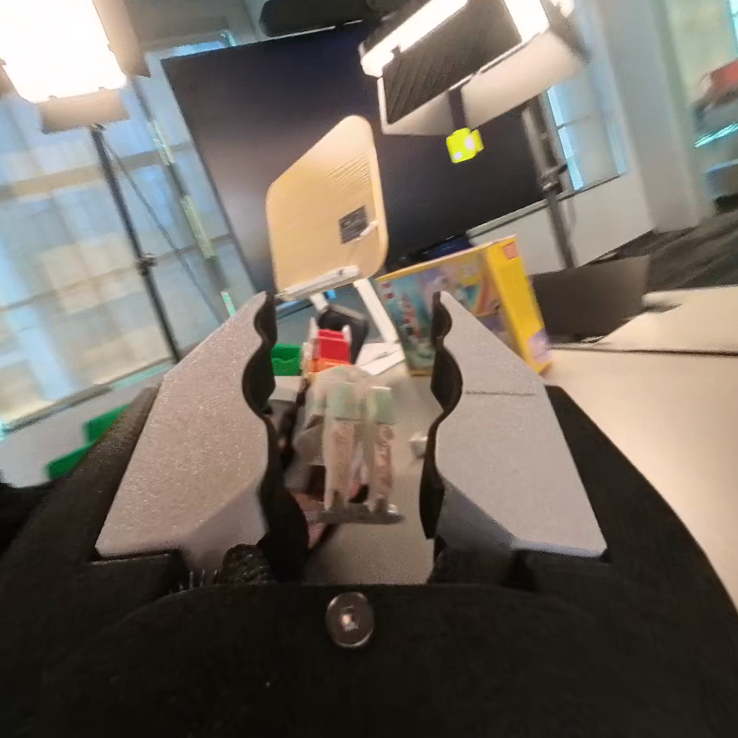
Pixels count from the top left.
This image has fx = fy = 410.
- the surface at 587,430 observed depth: 8.4 centimeters
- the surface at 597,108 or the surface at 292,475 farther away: The surface at 597,108
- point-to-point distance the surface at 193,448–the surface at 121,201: 108.7 centimeters
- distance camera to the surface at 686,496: 23.0 centimeters
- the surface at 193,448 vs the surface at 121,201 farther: The surface at 121,201
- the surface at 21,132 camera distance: 227.3 centimeters
